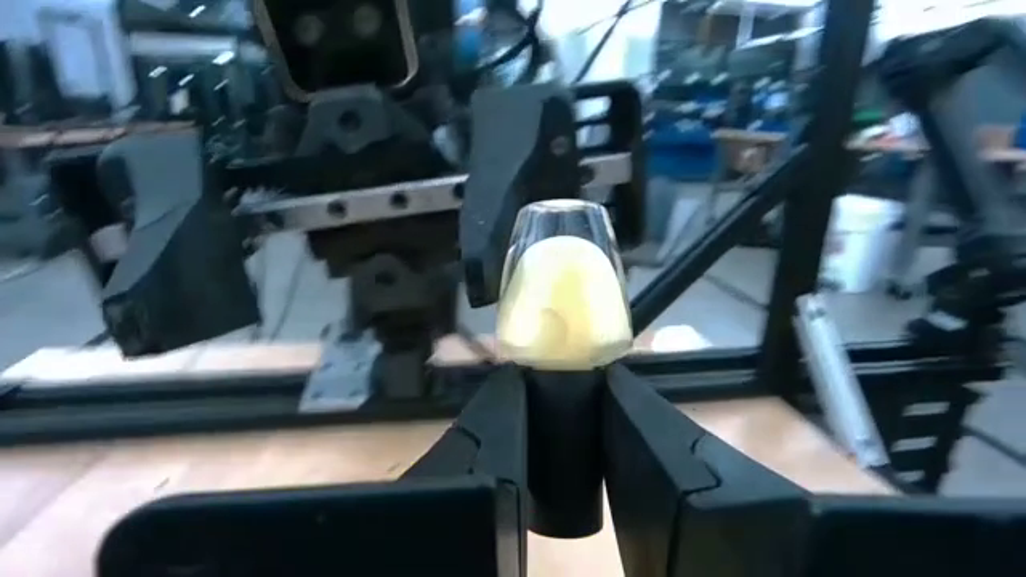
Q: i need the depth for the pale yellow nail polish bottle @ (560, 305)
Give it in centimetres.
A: approximately 9.3 cm
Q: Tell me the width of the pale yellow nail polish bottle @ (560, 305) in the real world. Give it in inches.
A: approximately 0.9 in
